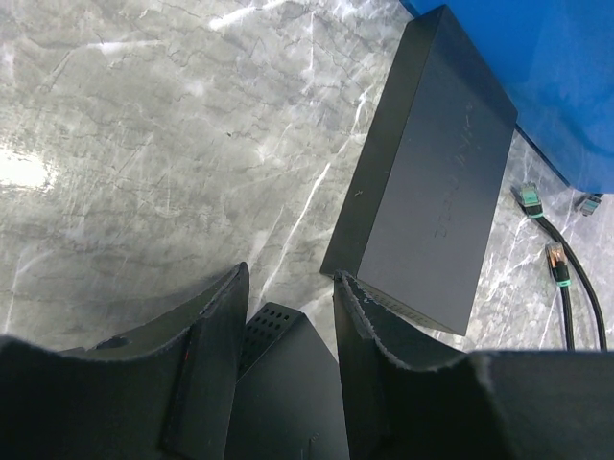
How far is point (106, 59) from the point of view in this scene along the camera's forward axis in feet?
0.409

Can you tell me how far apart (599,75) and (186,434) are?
26.7cm

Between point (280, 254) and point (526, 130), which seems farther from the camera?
point (526, 130)

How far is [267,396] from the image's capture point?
13.7 cm

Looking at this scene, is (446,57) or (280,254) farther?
(446,57)

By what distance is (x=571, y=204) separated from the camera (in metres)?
0.390

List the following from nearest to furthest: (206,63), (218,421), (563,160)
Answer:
(218,421) → (206,63) → (563,160)

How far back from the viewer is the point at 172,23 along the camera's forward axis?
0.451 feet

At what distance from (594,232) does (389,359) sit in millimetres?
496

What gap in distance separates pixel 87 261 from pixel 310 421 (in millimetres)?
103

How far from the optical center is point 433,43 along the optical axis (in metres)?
0.196

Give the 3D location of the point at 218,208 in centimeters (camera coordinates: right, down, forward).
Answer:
(-3.5, -1.0, 15.0)

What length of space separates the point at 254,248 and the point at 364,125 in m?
0.092

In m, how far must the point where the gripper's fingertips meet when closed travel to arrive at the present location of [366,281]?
0.037

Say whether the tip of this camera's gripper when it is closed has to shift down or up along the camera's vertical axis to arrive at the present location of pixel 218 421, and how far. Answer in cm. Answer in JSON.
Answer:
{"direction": "down", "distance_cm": 3.4}

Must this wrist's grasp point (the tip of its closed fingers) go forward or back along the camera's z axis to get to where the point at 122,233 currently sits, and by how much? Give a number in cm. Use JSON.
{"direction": "back", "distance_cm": 2.1}

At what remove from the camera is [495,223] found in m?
0.289

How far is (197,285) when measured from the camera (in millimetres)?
145

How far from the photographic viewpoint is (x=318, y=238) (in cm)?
18.1

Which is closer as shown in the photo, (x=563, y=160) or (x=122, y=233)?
(x=122, y=233)

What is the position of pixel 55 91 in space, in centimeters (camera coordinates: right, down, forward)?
(-7.8, -4.4, 11.6)

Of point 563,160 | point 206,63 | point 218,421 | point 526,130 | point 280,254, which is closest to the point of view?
point 218,421

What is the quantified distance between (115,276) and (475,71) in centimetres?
21.9

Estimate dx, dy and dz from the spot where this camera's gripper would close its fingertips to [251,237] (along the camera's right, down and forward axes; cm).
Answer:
(-1.7, -1.6, 1.0)

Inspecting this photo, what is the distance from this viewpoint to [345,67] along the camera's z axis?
0.627ft

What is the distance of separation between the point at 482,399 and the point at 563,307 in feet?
1.361

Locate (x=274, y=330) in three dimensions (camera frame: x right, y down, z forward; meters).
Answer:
(-0.012, 0.038, 0.146)
